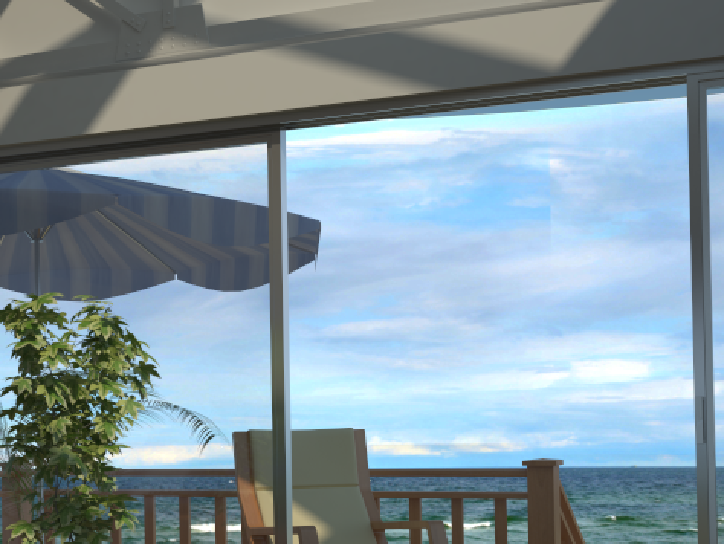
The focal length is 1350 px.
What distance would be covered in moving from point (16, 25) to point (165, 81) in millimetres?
728

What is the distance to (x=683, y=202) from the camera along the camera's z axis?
10.5 meters

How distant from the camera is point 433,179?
1088cm

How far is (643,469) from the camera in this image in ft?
34.1

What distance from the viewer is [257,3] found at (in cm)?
454

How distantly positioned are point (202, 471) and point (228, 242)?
2.53ft

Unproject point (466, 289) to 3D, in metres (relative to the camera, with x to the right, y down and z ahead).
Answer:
(0.81, 0.14, 10.77)

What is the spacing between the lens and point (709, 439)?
389 cm

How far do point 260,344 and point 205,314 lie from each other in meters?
0.23

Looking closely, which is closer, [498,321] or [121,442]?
[121,442]

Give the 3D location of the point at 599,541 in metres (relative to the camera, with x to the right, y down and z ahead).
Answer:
(1.81, 2.06, 10.41)

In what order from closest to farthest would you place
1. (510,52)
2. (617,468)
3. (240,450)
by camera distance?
(510,52), (240,450), (617,468)

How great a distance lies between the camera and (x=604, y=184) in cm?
1069

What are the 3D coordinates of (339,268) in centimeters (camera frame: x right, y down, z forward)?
(-18, -3, 1083)

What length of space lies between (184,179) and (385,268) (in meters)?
6.27

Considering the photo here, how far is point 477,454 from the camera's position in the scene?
10.6m

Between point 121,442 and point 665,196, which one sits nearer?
point 121,442

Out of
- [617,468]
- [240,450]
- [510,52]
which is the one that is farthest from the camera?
[617,468]

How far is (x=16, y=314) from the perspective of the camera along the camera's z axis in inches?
148

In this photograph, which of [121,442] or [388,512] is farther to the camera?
[388,512]

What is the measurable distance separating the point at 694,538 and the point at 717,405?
671cm

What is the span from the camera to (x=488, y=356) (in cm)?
1069

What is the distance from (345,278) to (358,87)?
656cm
